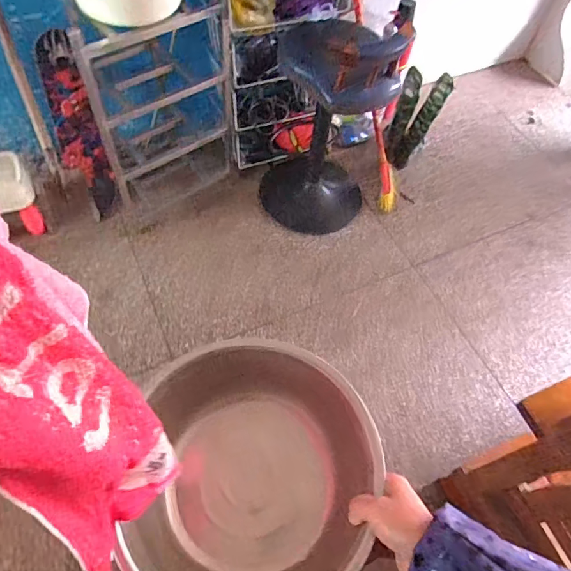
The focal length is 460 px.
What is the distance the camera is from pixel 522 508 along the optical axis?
965mm

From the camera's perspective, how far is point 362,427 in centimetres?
48.0

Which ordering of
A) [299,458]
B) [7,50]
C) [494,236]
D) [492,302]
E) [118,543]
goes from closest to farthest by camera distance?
[118,543], [299,458], [7,50], [492,302], [494,236]

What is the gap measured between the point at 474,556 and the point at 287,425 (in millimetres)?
241

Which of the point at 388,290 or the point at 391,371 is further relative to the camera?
the point at 388,290

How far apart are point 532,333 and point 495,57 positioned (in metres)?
1.469

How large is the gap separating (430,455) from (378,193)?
3.192ft

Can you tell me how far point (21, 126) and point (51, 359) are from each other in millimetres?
1643

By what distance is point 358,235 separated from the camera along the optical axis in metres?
1.694

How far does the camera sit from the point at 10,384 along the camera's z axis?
0.229 m

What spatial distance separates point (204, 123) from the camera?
1727 millimetres

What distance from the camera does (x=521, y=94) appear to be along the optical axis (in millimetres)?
2246

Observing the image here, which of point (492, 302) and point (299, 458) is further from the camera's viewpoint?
point (492, 302)

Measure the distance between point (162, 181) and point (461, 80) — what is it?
1544 millimetres

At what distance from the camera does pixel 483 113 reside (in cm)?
219.0

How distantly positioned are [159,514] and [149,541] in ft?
0.116

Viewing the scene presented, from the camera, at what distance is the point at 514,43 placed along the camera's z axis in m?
2.320

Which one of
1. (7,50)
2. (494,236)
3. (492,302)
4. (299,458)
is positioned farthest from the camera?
(494,236)

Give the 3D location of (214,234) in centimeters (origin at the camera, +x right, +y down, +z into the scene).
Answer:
(-25.8, -18.4, 166.1)

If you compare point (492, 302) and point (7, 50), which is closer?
point (7, 50)

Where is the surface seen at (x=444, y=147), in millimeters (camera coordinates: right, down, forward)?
(690, -601, 1994)

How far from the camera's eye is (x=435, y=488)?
1210 mm

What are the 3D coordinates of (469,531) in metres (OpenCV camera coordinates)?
(0.146, 0.195, 0.363)
